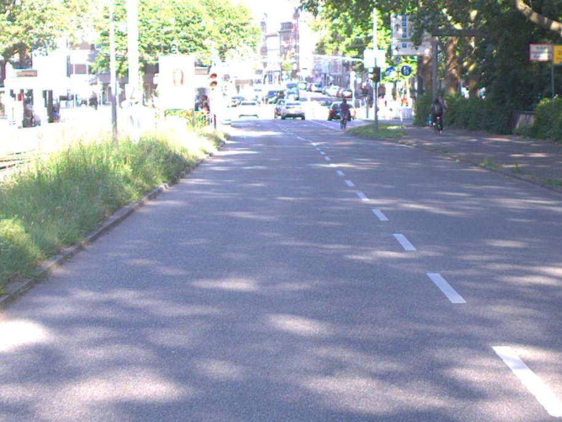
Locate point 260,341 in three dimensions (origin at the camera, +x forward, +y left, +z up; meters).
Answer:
(13.57, 0.13, -0.83)

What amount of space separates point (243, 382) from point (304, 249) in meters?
10.2

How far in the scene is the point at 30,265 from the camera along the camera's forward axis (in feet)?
56.9

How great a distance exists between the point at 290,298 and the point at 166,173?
19.5 m

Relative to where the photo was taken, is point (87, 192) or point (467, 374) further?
point (87, 192)

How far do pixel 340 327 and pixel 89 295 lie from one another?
3.01 meters

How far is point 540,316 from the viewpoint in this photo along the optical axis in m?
15.1

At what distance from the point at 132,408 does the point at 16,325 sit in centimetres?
407

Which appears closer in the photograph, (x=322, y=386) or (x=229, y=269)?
(x=322, y=386)

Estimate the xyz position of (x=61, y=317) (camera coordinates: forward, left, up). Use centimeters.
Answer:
(1500, 155, -75)

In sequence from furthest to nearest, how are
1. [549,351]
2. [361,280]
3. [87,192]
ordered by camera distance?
[87,192], [361,280], [549,351]

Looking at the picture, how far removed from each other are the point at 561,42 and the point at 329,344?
63.9 meters

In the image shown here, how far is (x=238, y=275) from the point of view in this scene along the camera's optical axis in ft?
61.0

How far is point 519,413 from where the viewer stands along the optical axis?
10492mm

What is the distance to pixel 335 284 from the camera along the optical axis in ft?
58.1

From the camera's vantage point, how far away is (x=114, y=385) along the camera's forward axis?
37.9 ft

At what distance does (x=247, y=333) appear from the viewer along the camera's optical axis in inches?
553

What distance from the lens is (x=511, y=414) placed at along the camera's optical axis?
34.2 feet

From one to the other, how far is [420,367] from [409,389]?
996 mm

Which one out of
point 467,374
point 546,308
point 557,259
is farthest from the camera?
point 557,259

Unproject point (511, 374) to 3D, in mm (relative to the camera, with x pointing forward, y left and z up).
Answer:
(11923, -1297, -914)

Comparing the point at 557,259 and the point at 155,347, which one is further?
the point at 557,259

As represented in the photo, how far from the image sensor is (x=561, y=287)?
17.5 metres
